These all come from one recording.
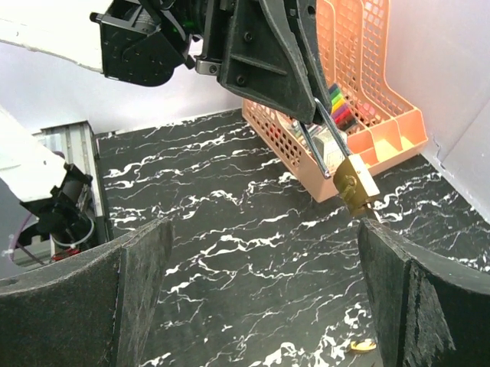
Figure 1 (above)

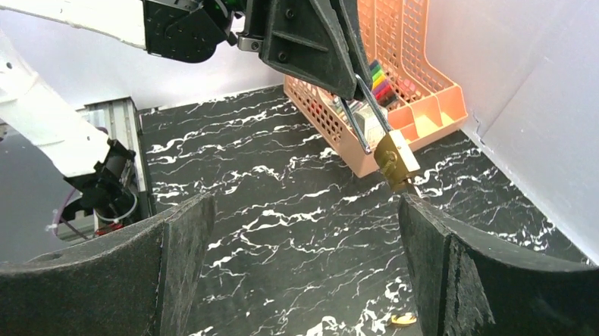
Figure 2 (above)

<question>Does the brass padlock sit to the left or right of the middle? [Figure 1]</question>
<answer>right</answer>
